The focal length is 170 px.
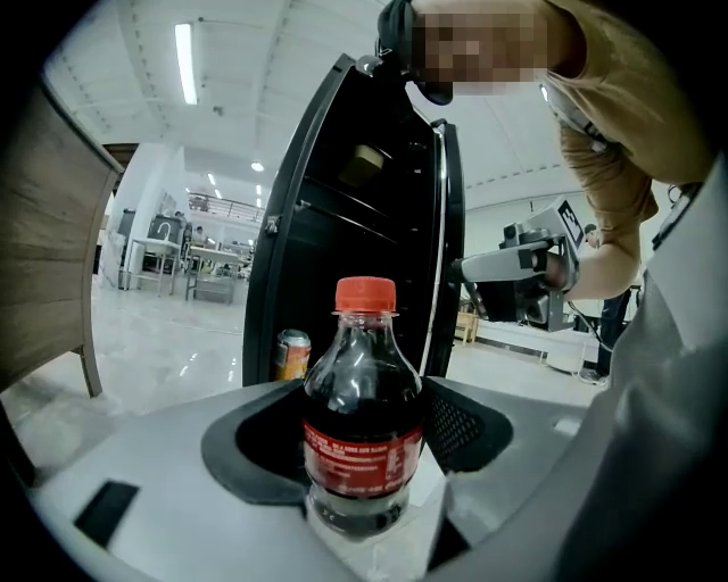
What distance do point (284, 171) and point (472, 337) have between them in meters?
3.052

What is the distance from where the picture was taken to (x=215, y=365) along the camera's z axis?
2.301 ft

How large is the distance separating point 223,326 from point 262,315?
1.623 metres

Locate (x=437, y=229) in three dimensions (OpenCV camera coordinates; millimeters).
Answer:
(191, -157, 396)

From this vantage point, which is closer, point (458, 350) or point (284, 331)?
point (284, 331)

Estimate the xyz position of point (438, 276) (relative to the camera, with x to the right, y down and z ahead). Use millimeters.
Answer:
(188, -36, 397)

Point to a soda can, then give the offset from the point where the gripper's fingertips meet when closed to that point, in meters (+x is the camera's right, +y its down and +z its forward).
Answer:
[292,352], offset (-0.119, 0.047, 0.149)

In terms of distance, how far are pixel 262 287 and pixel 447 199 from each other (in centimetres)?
46.4

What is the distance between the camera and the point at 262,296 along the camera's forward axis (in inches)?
7.74

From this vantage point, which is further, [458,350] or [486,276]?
[458,350]

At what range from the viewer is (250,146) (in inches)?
89.87

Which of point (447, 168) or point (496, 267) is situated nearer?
point (496, 267)

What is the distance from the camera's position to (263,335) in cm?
19.8

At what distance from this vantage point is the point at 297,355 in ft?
0.863

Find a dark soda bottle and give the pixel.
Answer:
[362, 408]

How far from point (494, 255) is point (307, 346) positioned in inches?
11.41

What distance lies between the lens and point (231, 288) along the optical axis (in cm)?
248.9

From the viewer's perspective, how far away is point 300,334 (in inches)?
11.15

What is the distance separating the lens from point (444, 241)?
0.391 meters
